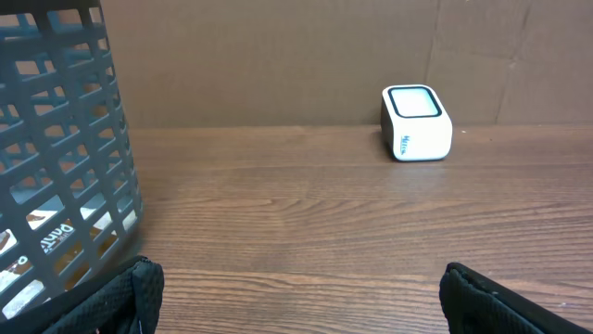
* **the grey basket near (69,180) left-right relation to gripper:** left
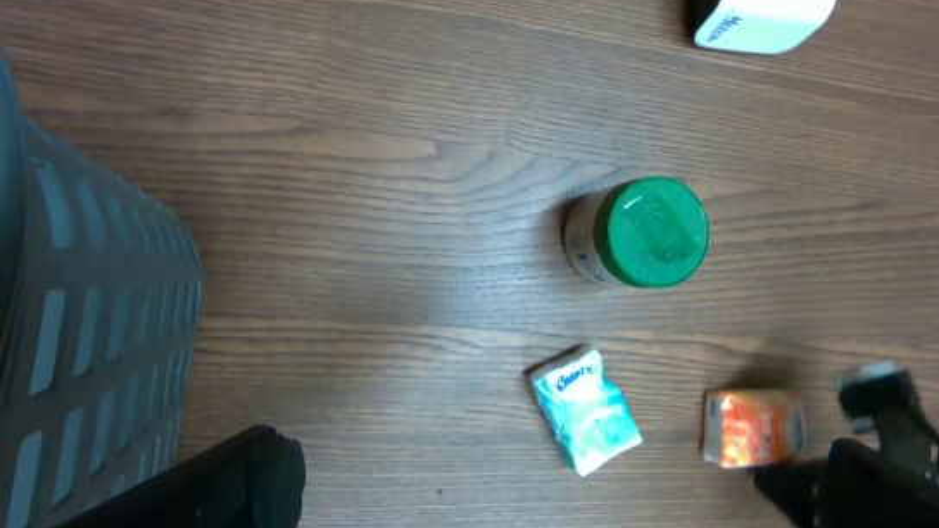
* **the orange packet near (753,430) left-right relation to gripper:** right
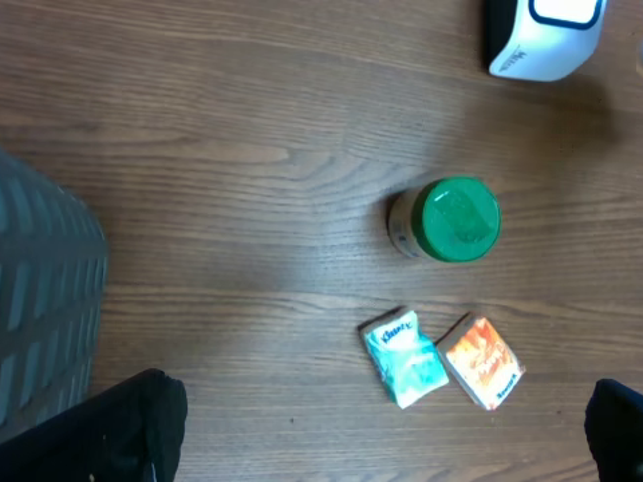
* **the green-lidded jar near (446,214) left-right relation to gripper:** right
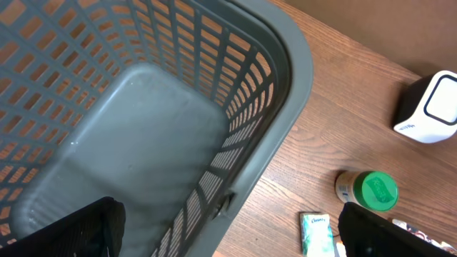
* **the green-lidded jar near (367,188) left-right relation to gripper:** right
